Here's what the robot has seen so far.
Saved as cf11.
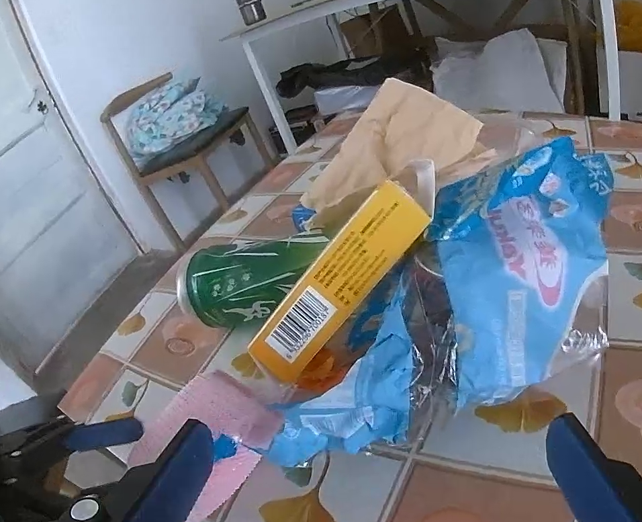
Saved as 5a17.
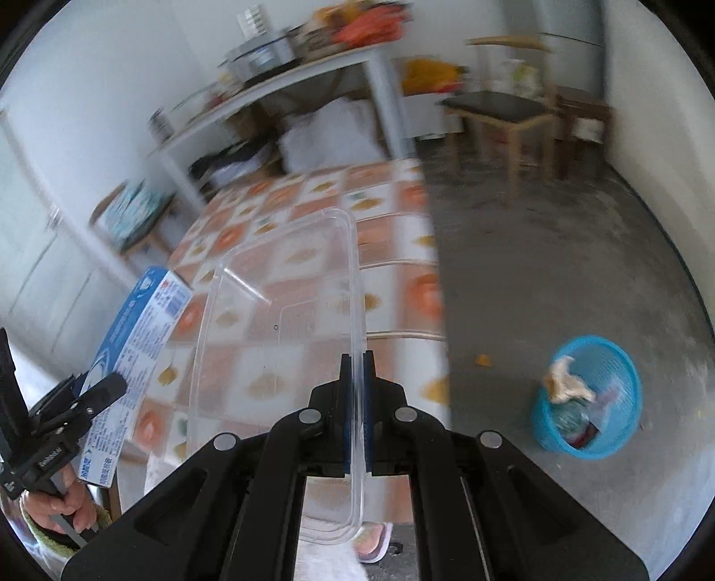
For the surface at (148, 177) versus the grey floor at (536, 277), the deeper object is the surface at (148, 177).
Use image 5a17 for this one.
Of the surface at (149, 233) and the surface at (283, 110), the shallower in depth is the surface at (149, 233).
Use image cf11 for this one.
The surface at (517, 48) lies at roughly 1.27 metres from the camera.
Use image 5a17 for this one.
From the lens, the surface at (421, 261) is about 0.33 metres away.
